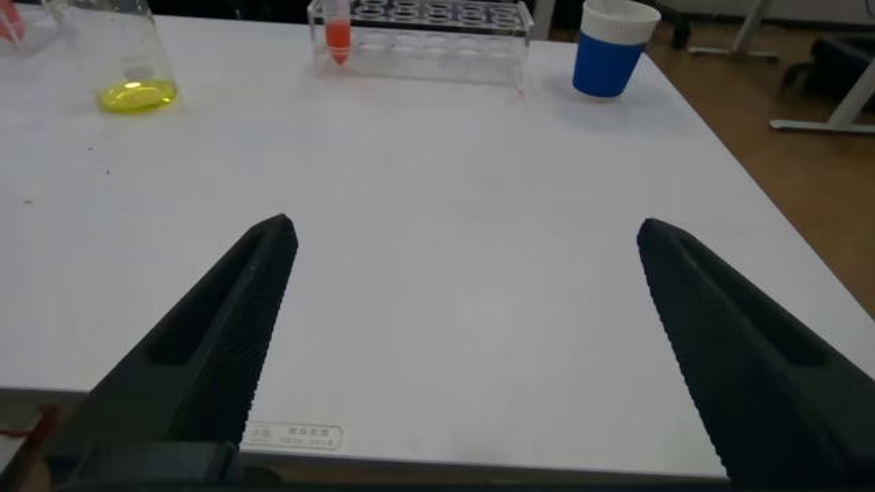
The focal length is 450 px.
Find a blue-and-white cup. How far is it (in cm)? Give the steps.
Location: (618, 22)
Edges: (579, 43), (641, 53)
Span in pixels = √((641 - 579)² + (53 - 43)²) = 63 px
Physical span ≈ 6.4 cm
Depth = focal length × physical span / span in pixels = 450 × 6.4 / 63 = 45.7 cm
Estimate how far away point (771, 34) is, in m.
3.017
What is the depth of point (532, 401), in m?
0.239
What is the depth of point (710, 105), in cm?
216.6
